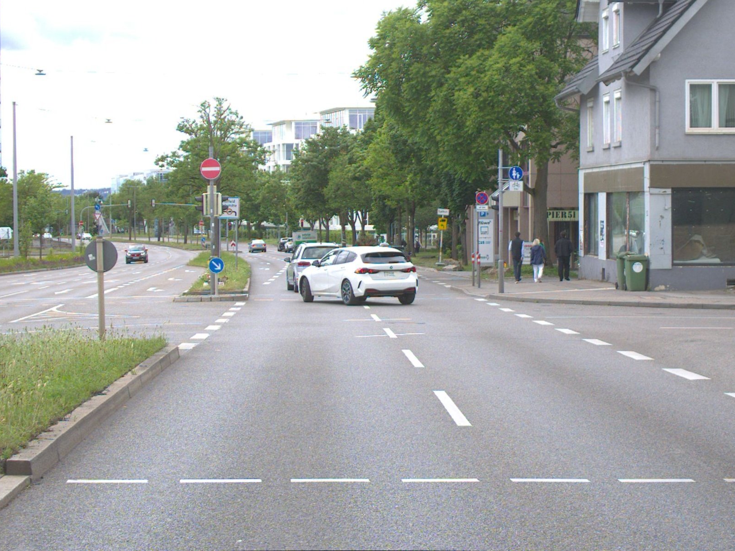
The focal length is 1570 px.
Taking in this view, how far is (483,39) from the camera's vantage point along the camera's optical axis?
60.7 metres

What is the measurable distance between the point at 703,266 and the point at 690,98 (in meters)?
4.62

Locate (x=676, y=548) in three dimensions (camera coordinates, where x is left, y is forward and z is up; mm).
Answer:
(-1582, 8082, -1391)

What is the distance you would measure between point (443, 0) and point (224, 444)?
5398 cm

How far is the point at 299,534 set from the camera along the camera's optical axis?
834 cm

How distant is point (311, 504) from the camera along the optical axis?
9276mm

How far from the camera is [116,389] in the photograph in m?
14.1

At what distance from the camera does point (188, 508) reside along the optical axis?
29.8 ft

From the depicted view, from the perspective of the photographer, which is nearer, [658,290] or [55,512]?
[55,512]

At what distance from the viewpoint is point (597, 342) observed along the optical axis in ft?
80.7

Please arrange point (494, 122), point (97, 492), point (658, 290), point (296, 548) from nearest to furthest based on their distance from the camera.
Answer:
point (296, 548) < point (97, 492) < point (658, 290) < point (494, 122)

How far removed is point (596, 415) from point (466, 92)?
46.9m

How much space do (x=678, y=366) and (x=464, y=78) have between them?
134 ft

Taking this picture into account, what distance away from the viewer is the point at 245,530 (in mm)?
8433

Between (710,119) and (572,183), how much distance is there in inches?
1201

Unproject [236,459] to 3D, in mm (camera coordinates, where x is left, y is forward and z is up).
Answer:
(928, 11126, -1297)

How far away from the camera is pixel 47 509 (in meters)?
9.06

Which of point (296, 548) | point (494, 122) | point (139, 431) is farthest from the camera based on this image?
point (494, 122)

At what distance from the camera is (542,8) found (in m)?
59.4

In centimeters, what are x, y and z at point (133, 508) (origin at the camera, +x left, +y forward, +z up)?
(135, 908, -134)

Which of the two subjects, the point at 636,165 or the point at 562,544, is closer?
the point at 562,544

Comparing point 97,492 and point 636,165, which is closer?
point 97,492

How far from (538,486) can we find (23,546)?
138 inches
